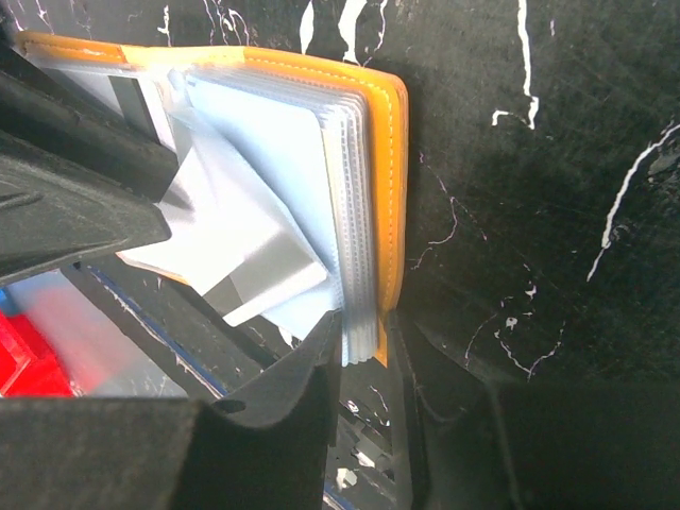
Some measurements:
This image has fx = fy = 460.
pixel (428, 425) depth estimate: 6 cm.
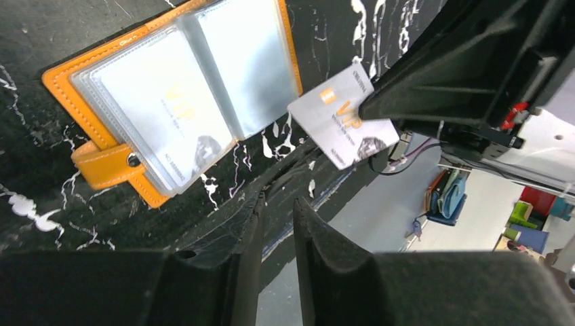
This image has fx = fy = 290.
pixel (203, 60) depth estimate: 18 cm.
